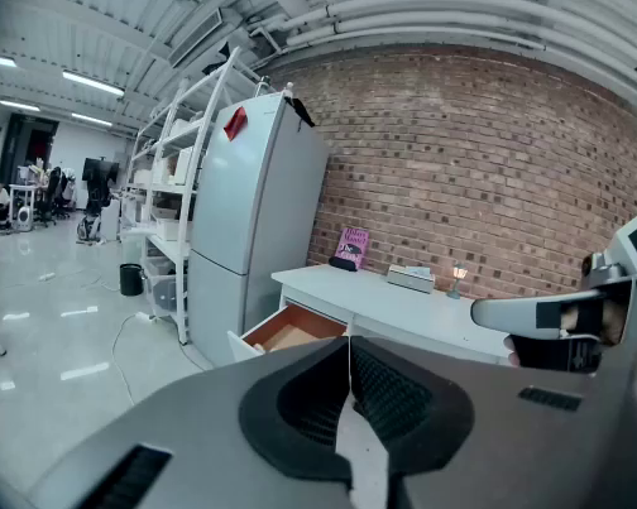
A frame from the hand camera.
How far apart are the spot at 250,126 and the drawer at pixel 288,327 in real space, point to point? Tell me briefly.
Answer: Around 36.5 inches.
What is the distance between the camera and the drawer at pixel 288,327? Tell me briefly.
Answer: It's roughly 32.1 inches from the lens.
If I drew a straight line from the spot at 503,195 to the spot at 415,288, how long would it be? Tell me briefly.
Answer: Somewhere around 29.3 inches.
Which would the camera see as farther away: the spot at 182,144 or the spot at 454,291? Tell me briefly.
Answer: The spot at 182,144 sits farther back.
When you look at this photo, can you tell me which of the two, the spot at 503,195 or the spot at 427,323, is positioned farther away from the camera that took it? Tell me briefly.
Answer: The spot at 503,195 is farther.
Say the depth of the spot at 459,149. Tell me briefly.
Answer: 32.9 inches from the camera.
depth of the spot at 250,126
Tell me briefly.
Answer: Maybe 30.4 inches.
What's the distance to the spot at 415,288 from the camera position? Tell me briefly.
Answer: The camera is 33.8 inches from the spot at 415,288.
